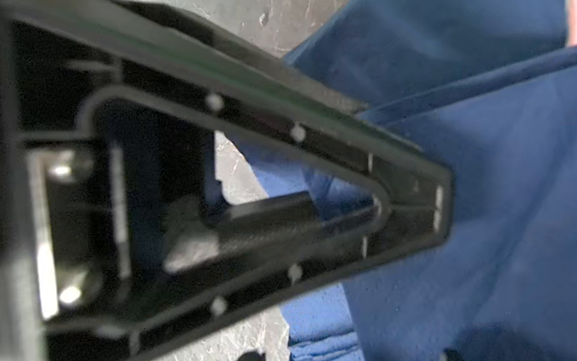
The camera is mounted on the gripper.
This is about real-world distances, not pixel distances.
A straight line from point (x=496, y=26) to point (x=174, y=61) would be 7.5 cm long.
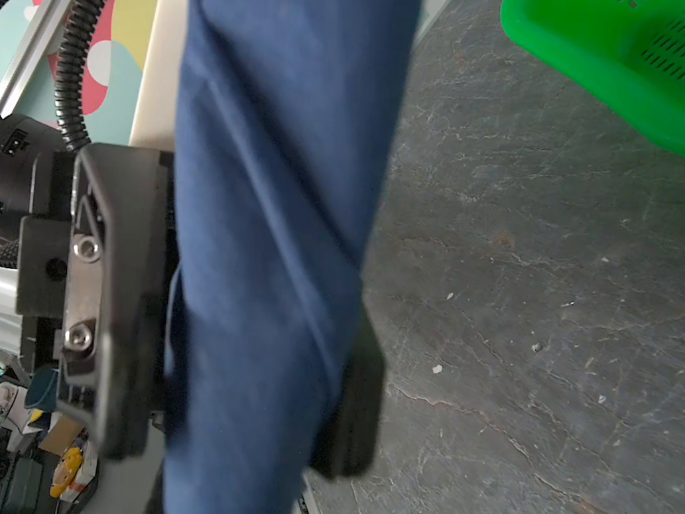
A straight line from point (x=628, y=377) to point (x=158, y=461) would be 55.1 cm long.
